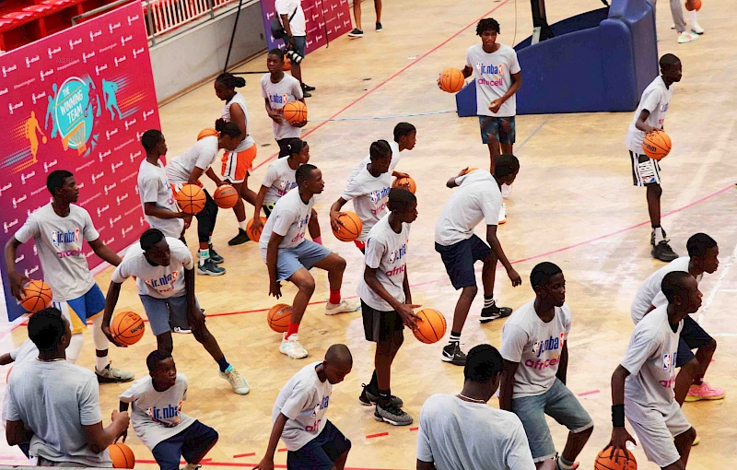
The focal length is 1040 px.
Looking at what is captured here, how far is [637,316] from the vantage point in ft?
21.6

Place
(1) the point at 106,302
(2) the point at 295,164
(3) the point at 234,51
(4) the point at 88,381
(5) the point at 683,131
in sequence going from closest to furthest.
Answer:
(4) the point at 88,381 → (1) the point at 106,302 → (2) the point at 295,164 → (5) the point at 683,131 → (3) the point at 234,51

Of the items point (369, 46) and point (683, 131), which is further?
point (369, 46)

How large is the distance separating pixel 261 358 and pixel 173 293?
1.28 m

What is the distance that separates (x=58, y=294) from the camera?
329 inches

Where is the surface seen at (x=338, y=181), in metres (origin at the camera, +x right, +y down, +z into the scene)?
(-0.38, -0.68, 13.11)

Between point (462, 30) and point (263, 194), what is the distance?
41.1 ft

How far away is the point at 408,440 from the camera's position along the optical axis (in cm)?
732

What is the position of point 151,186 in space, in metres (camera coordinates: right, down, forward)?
(-1.97, -0.44, 9.43)

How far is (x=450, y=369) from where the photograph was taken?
828 cm

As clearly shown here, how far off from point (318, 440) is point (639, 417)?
189cm

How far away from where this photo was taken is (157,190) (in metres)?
9.47

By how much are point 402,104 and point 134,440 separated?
32.0ft

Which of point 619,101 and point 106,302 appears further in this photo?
point 619,101

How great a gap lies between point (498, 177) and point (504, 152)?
351 cm

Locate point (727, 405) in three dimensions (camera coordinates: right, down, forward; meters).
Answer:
(2.51, 1.19, 7.28)

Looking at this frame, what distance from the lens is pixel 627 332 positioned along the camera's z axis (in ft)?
28.0

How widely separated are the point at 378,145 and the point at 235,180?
9.43 ft

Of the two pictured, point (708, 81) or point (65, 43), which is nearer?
point (65, 43)

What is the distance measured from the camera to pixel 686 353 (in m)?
6.54

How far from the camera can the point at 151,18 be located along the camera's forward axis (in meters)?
17.9

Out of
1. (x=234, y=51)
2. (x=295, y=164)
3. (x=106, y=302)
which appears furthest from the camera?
(x=234, y=51)

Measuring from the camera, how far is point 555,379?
20.2ft
